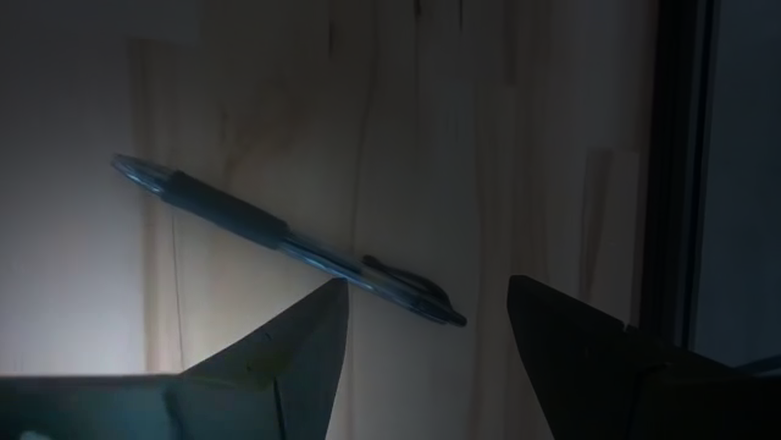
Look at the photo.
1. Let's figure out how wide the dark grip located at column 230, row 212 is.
~10mm
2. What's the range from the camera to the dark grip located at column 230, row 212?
~133mm
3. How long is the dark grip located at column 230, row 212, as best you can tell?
~41mm
